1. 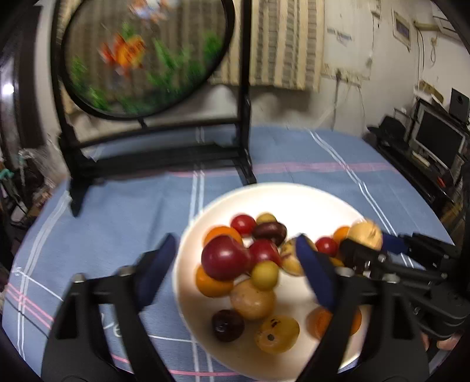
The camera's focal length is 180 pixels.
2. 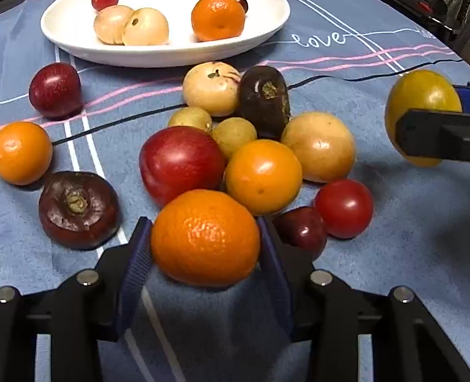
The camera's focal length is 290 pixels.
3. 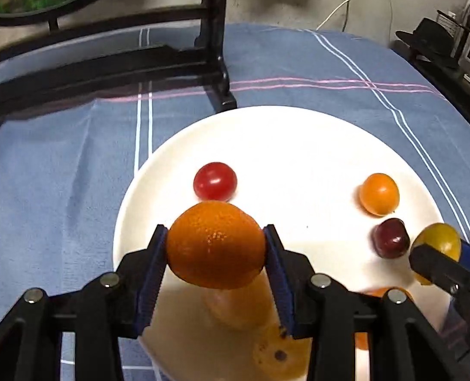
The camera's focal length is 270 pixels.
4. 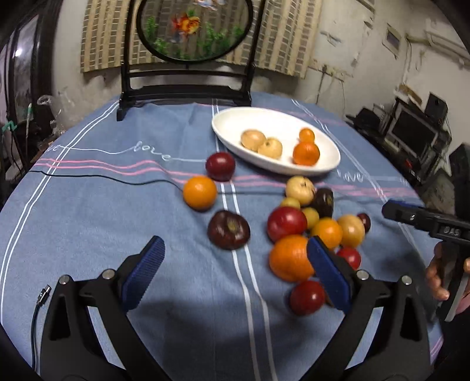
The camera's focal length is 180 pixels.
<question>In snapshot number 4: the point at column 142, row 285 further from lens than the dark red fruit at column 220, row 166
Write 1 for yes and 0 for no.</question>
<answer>0</answer>
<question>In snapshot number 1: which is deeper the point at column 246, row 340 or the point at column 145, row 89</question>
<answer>Of the point at column 246, row 340 and the point at column 145, row 89, the more distant from the viewpoint is the point at column 145, row 89.</answer>
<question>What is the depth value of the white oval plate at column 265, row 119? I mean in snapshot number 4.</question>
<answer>In camera coordinates, the white oval plate at column 265, row 119 has a depth of 0.409 meters.</answer>
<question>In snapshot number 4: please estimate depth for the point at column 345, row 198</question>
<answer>Measured from the camera, the point at column 345, row 198 is 0.255 meters away.</answer>
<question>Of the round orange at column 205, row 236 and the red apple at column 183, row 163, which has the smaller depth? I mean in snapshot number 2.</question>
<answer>Between the round orange at column 205, row 236 and the red apple at column 183, row 163, the lens is nearest to the round orange.</answer>
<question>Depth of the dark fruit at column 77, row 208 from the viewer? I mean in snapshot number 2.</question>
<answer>The dark fruit at column 77, row 208 has a depth from the camera of 0.121 meters.</answer>
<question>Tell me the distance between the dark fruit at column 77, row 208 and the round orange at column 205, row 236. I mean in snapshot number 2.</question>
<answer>The vector from the dark fruit at column 77, row 208 to the round orange at column 205, row 236 has a length of 0.067 meters.</answer>
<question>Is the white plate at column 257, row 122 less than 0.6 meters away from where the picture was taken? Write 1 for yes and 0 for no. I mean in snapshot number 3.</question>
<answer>1</answer>
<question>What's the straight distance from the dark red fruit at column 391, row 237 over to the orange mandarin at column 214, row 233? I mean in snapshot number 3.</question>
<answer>Going straight from the dark red fruit at column 391, row 237 to the orange mandarin at column 214, row 233 covers 0.148 meters.</answer>
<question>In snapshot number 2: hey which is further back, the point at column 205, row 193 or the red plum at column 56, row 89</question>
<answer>Checking the point at column 205, row 193 against the red plum at column 56, row 89, the farther from the camera turns out to be the red plum at column 56, row 89.</answer>
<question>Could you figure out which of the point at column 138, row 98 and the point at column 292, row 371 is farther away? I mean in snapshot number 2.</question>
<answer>From the camera's viewpoint, the farther of the point at column 138, row 98 and the point at column 292, row 371 is the point at column 138, row 98.</answer>
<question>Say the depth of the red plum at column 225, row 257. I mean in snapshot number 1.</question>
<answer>In camera coordinates, the red plum at column 225, row 257 has a depth of 0.136 meters.</answer>
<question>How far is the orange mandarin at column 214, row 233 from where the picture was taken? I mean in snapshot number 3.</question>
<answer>The depth at the orange mandarin at column 214, row 233 is 0.101 meters.</answer>
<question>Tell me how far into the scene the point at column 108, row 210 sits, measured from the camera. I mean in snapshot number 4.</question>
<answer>In camera coordinates, the point at column 108, row 210 has a depth of 0.168 meters.</answer>
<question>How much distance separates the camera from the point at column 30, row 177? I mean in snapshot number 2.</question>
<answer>From where the picture was taken, the point at column 30, row 177 is about 0.130 meters away.</answer>
